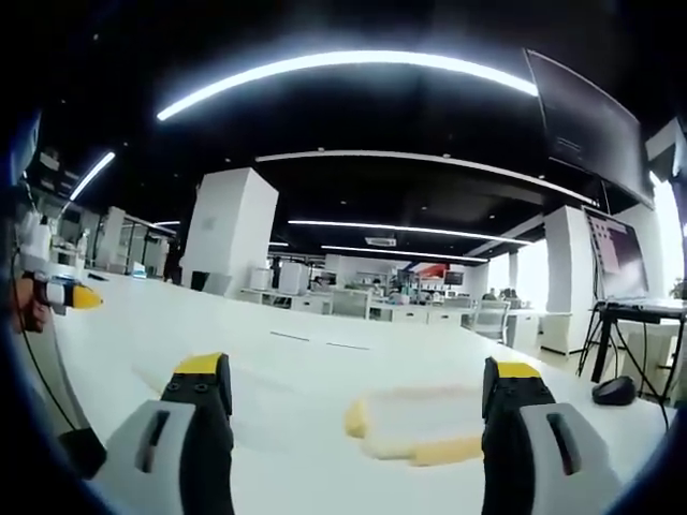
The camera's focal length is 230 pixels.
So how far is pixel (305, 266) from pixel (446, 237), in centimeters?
347.5 centimeters
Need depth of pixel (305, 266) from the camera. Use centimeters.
285.1 centimeters
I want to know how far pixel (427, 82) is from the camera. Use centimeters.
156.8 centimeters
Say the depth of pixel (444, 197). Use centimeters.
363.0 centimeters
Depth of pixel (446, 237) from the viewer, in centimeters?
492.0 centimeters
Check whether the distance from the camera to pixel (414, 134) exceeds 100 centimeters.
yep
